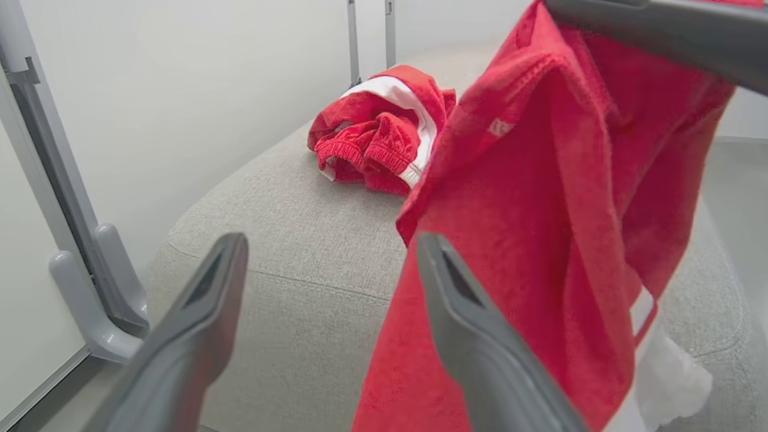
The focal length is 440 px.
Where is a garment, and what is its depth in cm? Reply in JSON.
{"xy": [375, 130], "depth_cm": 42.2}
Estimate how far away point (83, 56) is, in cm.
62.8
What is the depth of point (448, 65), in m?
0.858
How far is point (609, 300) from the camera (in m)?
0.138
